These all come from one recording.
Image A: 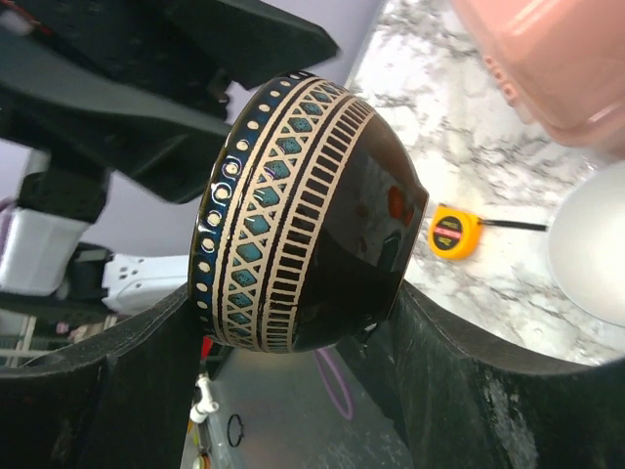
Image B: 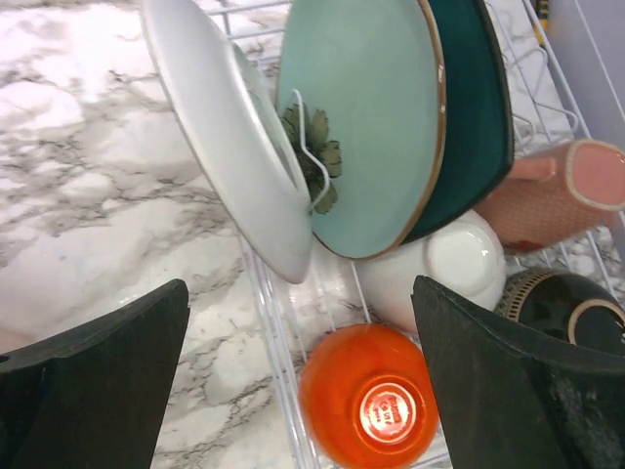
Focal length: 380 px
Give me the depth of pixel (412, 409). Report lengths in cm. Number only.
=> 25.4
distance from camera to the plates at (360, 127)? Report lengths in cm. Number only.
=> 26.2
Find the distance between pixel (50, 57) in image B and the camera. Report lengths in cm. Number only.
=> 36.3
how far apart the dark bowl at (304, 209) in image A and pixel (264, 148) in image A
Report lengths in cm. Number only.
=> 2.1
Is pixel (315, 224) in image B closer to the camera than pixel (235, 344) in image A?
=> No
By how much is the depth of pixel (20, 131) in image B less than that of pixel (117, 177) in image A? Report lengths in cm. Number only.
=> 29.8
